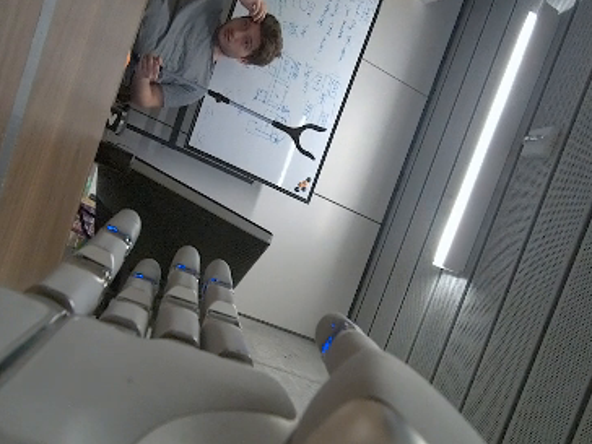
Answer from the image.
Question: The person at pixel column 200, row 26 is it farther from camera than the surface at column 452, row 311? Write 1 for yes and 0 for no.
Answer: 0

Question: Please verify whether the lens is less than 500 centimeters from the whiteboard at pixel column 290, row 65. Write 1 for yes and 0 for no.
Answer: 1

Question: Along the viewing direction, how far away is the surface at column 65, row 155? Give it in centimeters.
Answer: The camera is 36.2 centimeters from the surface at column 65, row 155.

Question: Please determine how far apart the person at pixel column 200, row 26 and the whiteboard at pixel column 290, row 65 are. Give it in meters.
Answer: 0.706 meters

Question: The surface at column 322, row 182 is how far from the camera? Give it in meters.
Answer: That's 2.590 meters.

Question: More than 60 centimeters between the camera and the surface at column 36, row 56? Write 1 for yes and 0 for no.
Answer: 0

